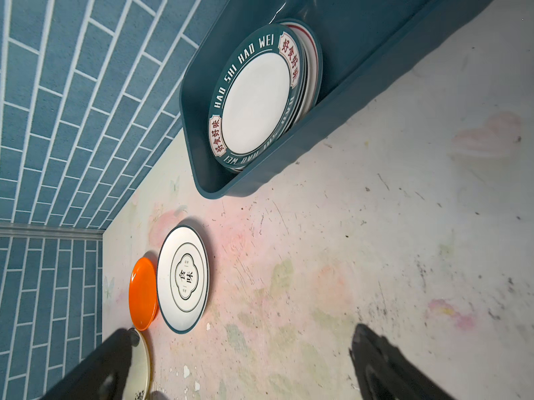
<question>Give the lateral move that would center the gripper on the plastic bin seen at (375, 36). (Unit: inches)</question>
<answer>right: 5.9</answer>
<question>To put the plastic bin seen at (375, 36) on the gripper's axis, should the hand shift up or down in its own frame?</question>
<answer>up</answer>
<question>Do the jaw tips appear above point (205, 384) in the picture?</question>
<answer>Yes.</answer>
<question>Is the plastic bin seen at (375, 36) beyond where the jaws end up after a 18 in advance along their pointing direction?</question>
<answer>No.</answer>
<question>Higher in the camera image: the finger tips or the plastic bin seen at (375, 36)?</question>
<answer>The plastic bin seen at (375, 36).</answer>
